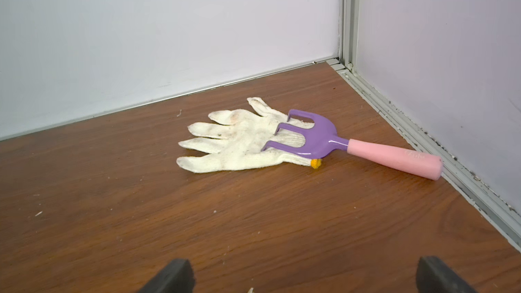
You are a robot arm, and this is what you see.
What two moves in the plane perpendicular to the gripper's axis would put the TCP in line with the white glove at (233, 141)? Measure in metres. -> You'd move 0.089m to the left and 0.072m down.
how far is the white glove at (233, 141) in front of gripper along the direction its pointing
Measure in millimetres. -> I'd say 226mm.
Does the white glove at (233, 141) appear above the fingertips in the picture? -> Yes.
